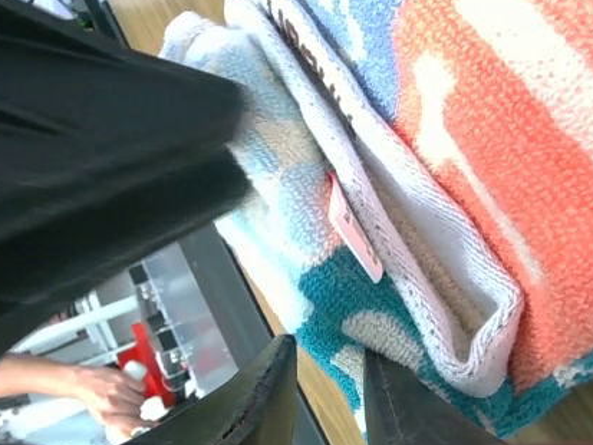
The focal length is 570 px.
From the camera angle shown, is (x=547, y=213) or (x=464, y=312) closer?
(x=547, y=213)

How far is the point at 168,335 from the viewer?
869mm

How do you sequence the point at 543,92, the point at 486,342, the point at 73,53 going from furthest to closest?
1. the point at 73,53
2. the point at 486,342
3. the point at 543,92

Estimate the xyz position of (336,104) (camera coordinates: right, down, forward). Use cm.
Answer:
(1.0, -2.8, 13.8)

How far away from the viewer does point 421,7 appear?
0.11 meters

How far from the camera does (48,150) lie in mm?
118

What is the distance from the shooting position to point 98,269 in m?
0.14

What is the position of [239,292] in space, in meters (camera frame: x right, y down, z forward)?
(-0.036, 0.044, 0.361)

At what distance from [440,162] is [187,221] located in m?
0.06

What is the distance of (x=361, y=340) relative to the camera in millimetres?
132

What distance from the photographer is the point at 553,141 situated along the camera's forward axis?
8.8cm

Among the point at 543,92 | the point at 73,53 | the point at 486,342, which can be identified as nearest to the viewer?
the point at 543,92

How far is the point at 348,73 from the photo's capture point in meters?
0.13

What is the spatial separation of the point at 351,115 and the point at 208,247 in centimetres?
27.0

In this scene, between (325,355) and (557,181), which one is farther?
(325,355)

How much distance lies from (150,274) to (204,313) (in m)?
0.36

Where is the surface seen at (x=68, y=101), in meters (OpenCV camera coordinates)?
(-0.047, -0.025, 0.124)

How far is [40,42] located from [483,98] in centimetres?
9.5

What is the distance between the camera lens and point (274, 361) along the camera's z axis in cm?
11.8

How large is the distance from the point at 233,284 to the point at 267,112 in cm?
24.7

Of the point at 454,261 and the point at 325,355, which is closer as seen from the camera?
the point at 454,261

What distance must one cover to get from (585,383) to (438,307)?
33mm

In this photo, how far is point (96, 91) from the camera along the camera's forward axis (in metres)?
0.13
